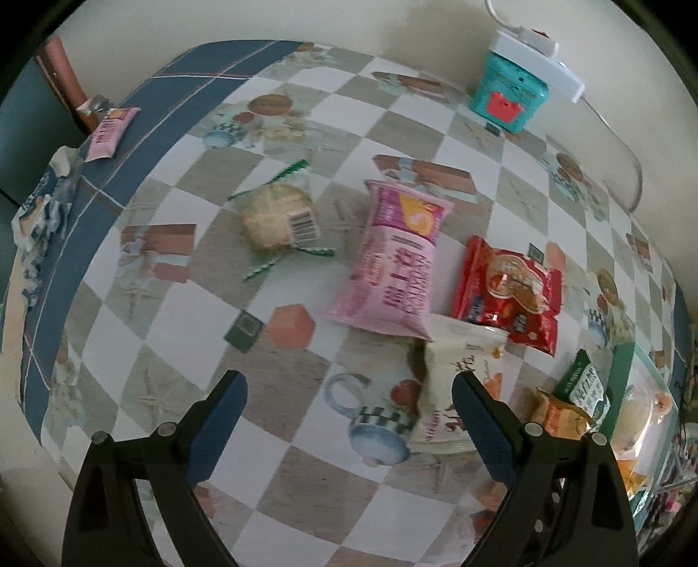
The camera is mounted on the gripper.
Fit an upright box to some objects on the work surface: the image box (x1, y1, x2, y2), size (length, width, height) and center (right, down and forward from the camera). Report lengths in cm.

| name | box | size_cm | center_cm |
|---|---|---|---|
| red snack packet | [452, 236, 562, 356] | [8.0, 6.6, 4.0] | [11.6, 0.5, 16.4] |

